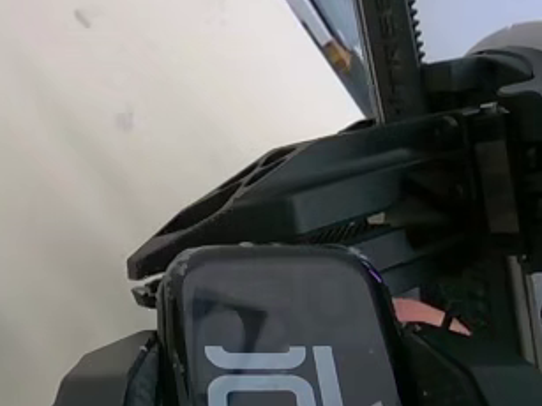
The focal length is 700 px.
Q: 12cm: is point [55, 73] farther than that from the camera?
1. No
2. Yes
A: 2
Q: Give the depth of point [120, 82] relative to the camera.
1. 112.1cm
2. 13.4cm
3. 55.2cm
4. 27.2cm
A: 4
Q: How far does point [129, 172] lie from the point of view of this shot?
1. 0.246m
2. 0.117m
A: 1
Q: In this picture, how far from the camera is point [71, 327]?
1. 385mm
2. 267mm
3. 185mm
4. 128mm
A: 3
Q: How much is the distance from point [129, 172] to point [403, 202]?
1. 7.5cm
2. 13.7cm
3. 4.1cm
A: 2
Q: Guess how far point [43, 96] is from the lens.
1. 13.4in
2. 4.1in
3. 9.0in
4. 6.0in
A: 3
